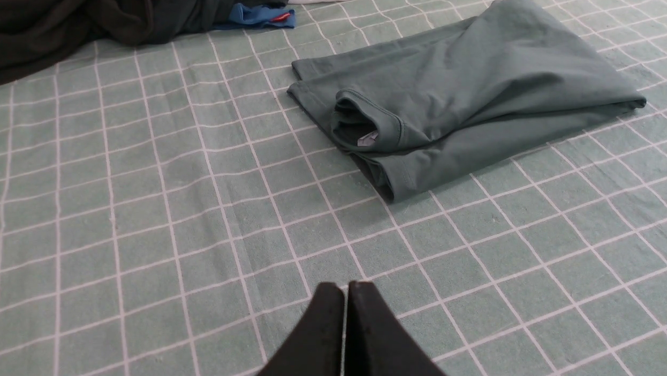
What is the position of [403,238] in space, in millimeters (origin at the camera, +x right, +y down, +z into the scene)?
(62, 45, 428)

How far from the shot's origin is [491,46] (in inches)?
22.55

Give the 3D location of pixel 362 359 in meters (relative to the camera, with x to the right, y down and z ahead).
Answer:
(0.005, 0.031, 0.087)

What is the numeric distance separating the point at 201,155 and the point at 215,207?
0.242ft

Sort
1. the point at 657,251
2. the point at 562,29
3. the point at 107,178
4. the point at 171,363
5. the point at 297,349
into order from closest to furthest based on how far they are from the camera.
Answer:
1. the point at 297,349
2. the point at 171,363
3. the point at 657,251
4. the point at 107,178
5. the point at 562,29

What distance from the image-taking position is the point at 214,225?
44.0 cm

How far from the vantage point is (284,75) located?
1.946 feet

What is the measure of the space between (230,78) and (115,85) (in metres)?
0.137

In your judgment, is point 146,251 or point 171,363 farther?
point 146,251

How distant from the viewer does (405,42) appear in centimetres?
63.1

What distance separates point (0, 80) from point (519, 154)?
0.611m

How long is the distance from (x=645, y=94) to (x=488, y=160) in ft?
0.775

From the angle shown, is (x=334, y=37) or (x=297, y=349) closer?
(x=297, y=349)

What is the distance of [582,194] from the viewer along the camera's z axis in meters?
0.458

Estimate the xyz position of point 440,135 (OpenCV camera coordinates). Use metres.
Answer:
(0.105, -0.051, 0.472)

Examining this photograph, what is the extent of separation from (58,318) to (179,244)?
107mm

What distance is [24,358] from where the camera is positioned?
361mm

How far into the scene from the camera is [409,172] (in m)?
0.441

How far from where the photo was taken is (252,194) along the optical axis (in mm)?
465

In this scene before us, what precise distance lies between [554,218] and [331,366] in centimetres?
41.3

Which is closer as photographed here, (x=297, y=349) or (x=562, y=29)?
(x=297, y=349)

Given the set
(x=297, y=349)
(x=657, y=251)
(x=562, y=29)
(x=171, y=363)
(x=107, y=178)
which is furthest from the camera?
(x=562, y=29)

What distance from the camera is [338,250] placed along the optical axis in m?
0.420
